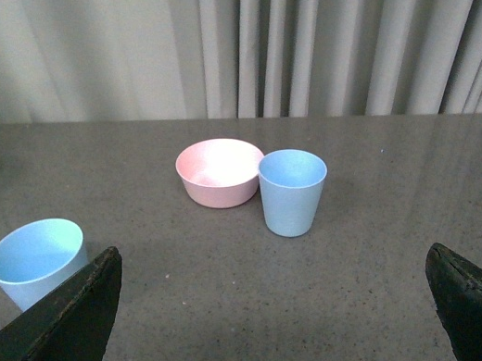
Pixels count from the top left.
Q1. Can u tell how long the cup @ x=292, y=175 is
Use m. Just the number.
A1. 0.104

